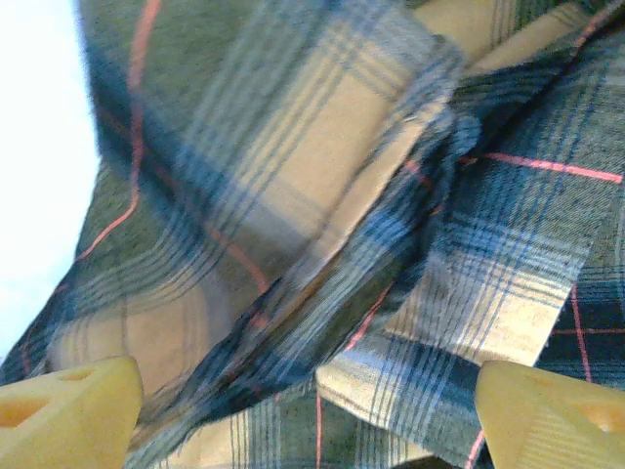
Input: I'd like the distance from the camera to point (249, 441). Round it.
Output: Approximately 8 in
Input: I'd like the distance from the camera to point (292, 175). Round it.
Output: Approximately 4 in
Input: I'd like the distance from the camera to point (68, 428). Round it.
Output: Approximately 3 in
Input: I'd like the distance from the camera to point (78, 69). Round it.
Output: Approximately 7 in
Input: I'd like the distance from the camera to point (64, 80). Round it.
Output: Approximately 7 in
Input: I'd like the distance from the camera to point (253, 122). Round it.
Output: Approximately 4 in
